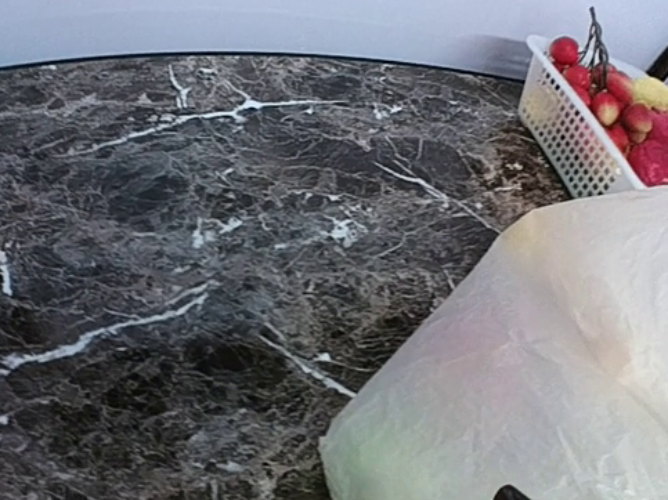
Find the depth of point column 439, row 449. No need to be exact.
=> Around 21 cm.
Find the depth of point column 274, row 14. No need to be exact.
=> Around 49 cm.
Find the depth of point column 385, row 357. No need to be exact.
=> Around 34 cm.
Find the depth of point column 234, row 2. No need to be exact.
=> Around 46 cm.
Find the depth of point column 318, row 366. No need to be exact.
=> Around 32 cm.
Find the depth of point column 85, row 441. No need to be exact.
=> Around 24 cm.
